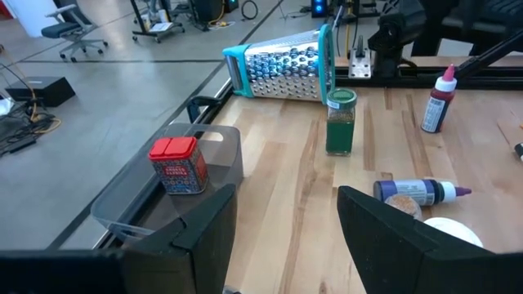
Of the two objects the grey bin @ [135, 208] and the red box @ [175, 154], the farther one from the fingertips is the grey bin.
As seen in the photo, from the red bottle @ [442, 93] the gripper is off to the left.
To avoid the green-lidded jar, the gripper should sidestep left.
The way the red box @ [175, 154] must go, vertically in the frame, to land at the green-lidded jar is up.
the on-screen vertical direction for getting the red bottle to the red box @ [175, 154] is down
